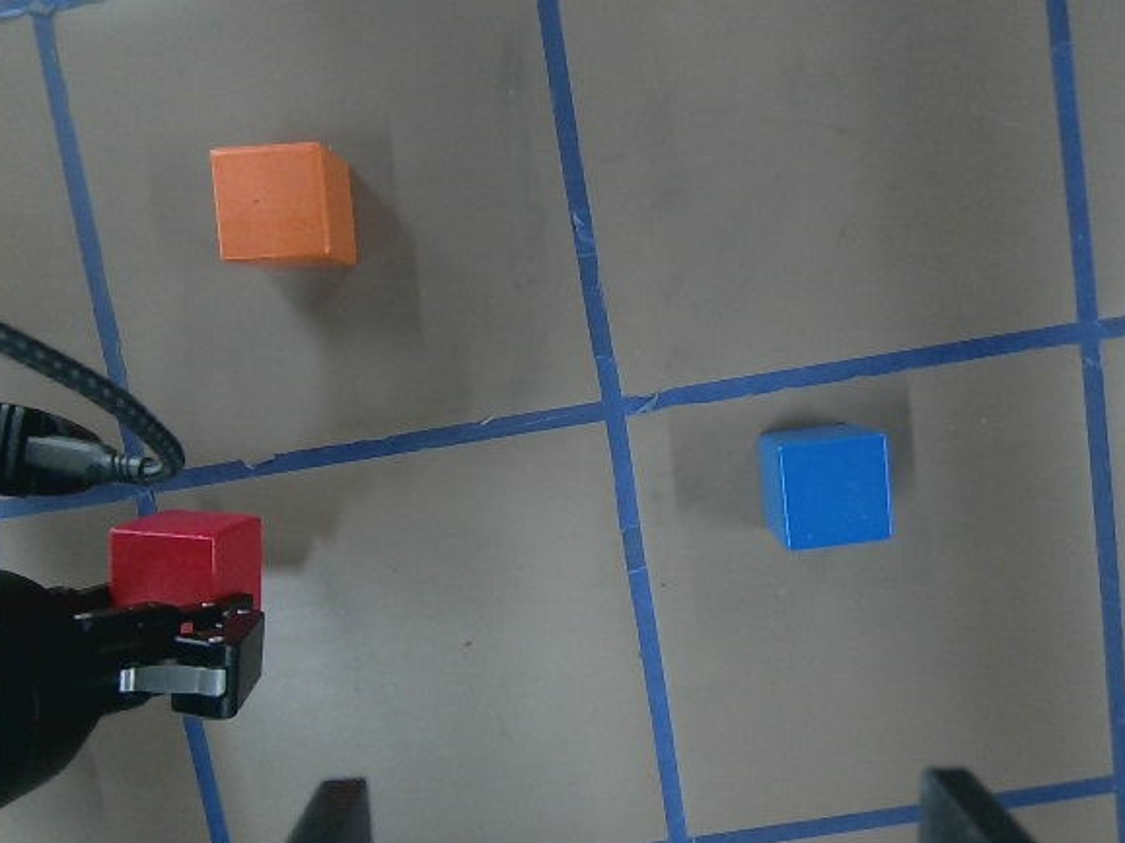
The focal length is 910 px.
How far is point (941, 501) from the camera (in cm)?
45.6
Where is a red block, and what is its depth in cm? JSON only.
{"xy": [176, 555], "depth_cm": 37.7}
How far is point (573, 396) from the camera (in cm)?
45.3
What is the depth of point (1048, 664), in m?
0.47
